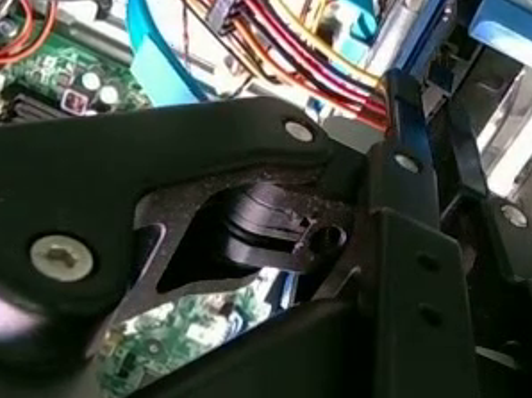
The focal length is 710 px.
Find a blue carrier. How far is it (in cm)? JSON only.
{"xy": [488, 15], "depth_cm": 14.7}
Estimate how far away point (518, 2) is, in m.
0.149
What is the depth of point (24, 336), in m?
0.066
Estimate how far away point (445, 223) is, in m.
0.132
